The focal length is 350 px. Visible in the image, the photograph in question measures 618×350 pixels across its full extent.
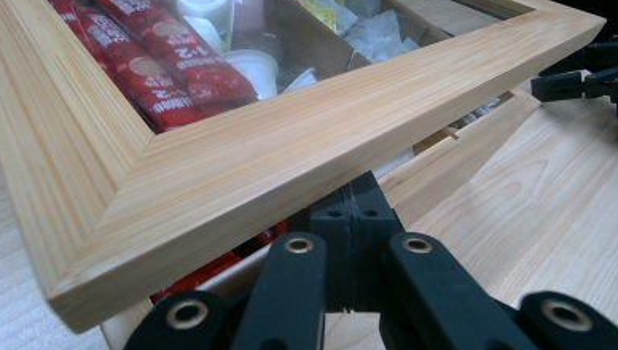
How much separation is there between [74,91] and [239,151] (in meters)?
0.041

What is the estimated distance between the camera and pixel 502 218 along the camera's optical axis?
237 mm

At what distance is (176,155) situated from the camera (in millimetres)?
68

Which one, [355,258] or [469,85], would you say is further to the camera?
[469,85]

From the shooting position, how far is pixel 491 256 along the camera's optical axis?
0.215 metres

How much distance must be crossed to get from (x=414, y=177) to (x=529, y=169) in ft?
0.653

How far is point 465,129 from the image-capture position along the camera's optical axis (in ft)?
0.527

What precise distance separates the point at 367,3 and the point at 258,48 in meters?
0.091

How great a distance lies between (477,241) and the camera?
22.0cm

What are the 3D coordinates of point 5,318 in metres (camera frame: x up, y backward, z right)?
(-0.059, -0.139, -0.124)

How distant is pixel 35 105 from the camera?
7.1cm

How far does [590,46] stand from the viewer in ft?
1.150

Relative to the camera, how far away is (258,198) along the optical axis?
2.55 inches

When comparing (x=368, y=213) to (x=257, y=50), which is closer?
(x=368, y=213)

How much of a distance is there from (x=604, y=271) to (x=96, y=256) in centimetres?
29.0

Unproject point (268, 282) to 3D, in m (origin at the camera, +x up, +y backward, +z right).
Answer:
(-0.019, -0.061, -0.007)

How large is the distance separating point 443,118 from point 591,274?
20.7 centimetres

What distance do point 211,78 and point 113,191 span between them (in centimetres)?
8.3

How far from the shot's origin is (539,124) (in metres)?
0.323

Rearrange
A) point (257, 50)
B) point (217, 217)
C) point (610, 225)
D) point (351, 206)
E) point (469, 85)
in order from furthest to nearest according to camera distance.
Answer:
point (610, 225), point (257, 50), point (469, 85), point (351, 206), point (217, 217)

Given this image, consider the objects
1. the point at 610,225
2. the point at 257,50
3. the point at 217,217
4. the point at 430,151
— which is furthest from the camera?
the point at 610,225

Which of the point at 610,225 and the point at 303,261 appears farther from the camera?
the point at 610,225

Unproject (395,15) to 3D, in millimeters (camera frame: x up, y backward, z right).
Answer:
(101, -217, 55)
